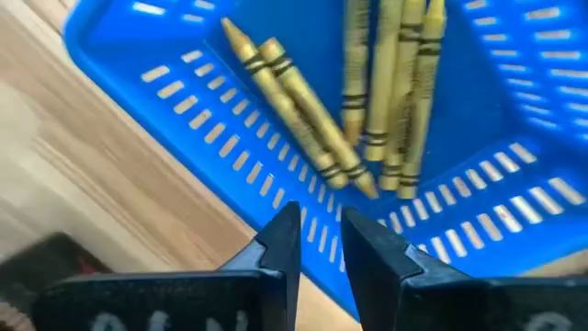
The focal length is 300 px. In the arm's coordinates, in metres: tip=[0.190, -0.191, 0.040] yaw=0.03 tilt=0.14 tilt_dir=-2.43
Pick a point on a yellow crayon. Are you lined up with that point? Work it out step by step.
Yellow crayon: pixel (280, 101)
Going straight down, the gripper lands at: (330, 163)
Gap right in the picture ≈ -0.024 m
Gap up in the picture ≈ 0.032 m
Picture right, in the arm's axes = (cos(yaw), sin(yaw)) = (cos(0.03), sin(0.03)) = (1.000, 0.030)
Picture up, in the arm's axes = (-sin(yaw), cos(yaw)) = (-0.030, 1.000)
Move = gap right × picture right + gap up × picture up = -0.024 × (1.000, 0.030) + 0.032 × (-0.030, 1.000) = (-0.025, 0.031) m
Target = tip + move = (0.190, -0.191) + (-0.025, 0.031) = (0.165, -0.160) m
Distance to move = √((-0.025)² + 0.031²) = 0.040 m
Lined up (within 0.02 m)? 0.040 ≥ 0.02, so no
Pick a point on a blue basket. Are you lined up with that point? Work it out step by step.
Blue basket: pixel (494, 217)
Going straight down, the gripper lands at: (330, 163)
Gap right in the picture ≈ 0.074 m
Gap up in the picture ≈ -0.013 m
Picture right, in the arm's axes = (cos(yaw), sin(yaw)) = (cos(0.03), sin(0.03)) = (1.000, 0.030)
Picture up, in the arm's axes = (-sin(yaw), cos(yaw)) = (-0.030, 1.000)
Move = gap right × picture right + gap up × picture up = 0.074 × (1.000, 0.030) + (-0.013) × (-0.030, 1.000) = (0.074, -0.011) m
Target = tip + move = (0.190, -0.191) + (0.074, -0.011) = (0.264, -0.202) m
Distance to move = √(0.074² + (-0.011)²) = 0.075 m
Lined up (within 0.02 m)? 0.075 ≥ 0.02, so no
